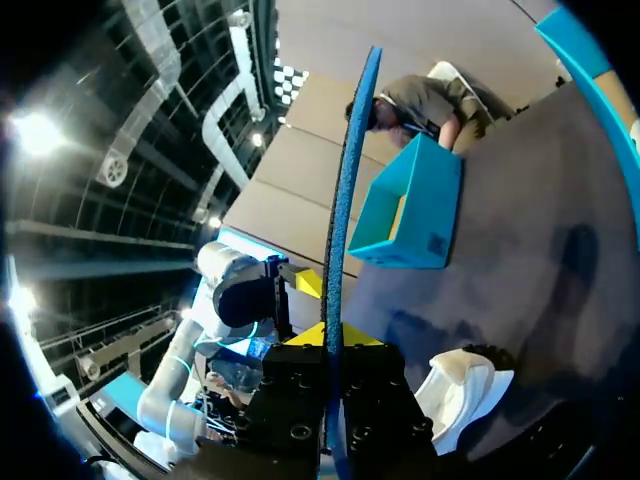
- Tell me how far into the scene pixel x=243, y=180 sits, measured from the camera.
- 5.61 meters
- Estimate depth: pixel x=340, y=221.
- 0.08 meters
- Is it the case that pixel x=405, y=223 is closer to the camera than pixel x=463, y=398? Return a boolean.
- false
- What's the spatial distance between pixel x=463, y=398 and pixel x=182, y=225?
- 6.12 meters
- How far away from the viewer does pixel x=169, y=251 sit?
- 4.36 meters
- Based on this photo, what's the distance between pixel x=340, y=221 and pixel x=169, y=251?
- 6.13 meters
